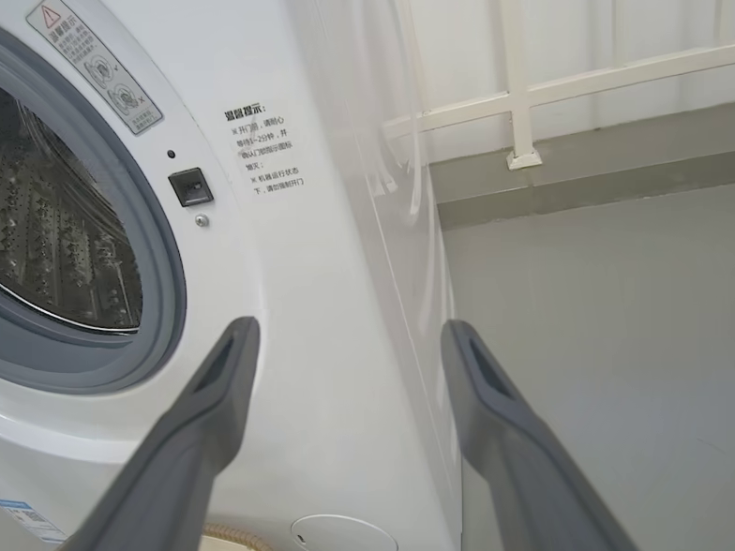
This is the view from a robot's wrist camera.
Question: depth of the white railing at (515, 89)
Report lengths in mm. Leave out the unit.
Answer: 956

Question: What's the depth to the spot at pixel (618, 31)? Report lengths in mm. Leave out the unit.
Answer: 887

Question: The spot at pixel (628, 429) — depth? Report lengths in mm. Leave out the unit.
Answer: 576

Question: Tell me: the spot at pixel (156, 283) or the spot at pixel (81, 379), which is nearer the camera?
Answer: spot at pixel (156, 283)

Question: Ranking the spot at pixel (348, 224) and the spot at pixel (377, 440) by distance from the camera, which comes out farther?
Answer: spot at pixel (377, 440)

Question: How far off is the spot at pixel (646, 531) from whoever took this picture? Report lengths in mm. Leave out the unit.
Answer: 479

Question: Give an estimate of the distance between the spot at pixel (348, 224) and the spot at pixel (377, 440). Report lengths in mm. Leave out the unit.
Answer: 188

